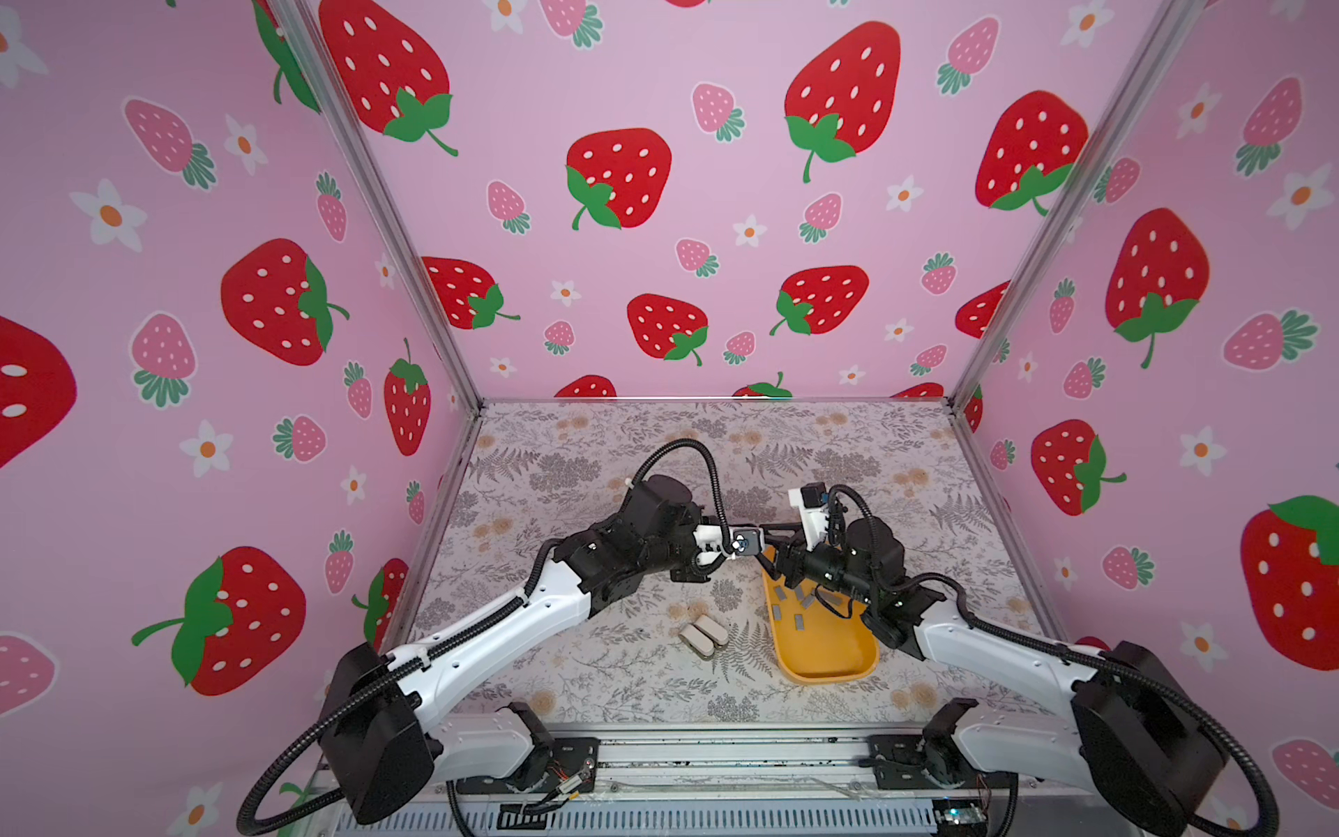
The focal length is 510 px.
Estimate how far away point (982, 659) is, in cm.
54.2
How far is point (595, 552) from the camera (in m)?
0.556
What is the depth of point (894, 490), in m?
1.080
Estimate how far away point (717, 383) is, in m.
1.242
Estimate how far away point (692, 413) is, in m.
1.219
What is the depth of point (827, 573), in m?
0.706
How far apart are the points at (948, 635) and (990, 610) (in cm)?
42.4
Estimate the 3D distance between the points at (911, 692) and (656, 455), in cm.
60.5
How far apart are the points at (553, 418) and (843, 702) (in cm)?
84.1
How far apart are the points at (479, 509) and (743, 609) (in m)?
0.571
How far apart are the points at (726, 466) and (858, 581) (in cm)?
48.2
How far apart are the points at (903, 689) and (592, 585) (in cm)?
59.7
